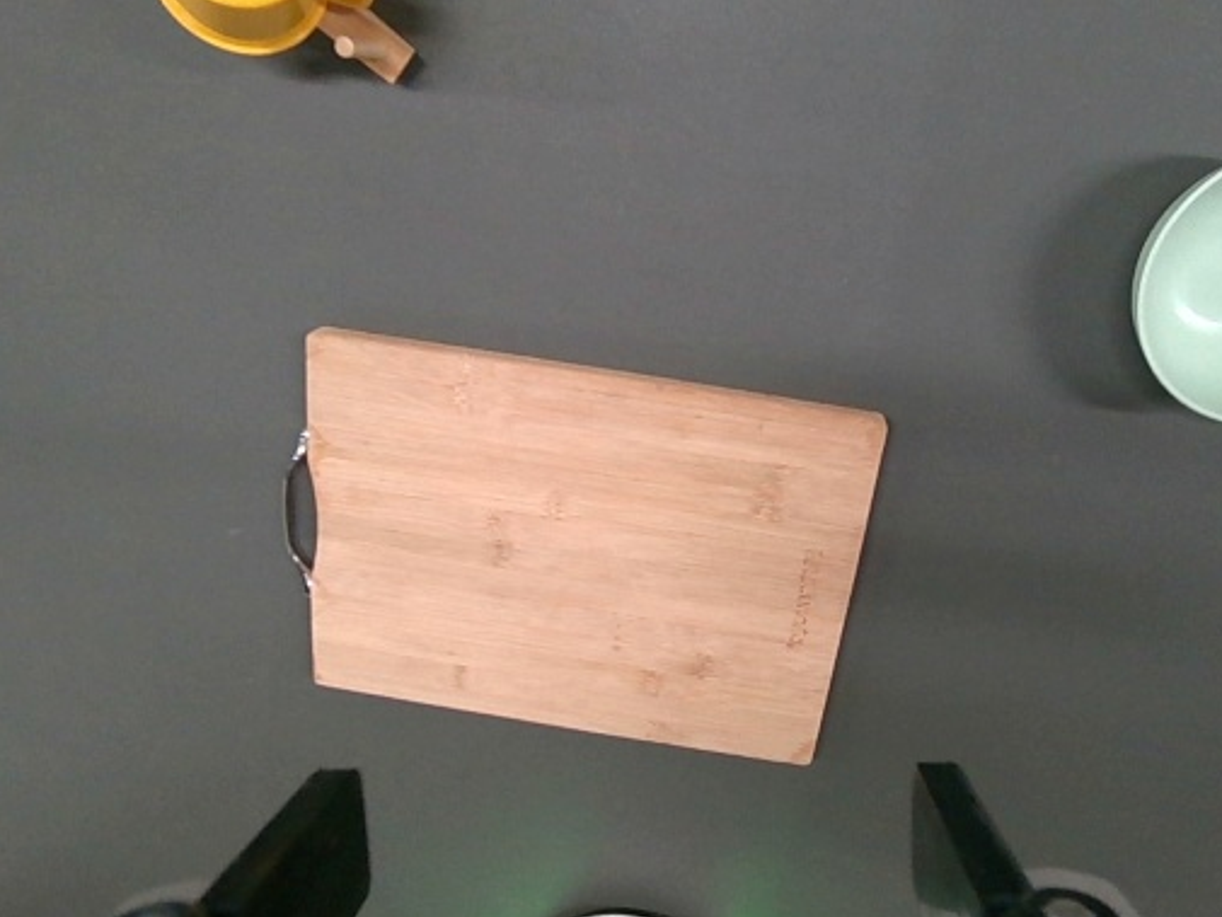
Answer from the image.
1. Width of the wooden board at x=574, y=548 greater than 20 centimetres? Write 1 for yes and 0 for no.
1
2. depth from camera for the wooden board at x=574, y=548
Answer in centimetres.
56.0 centimetres
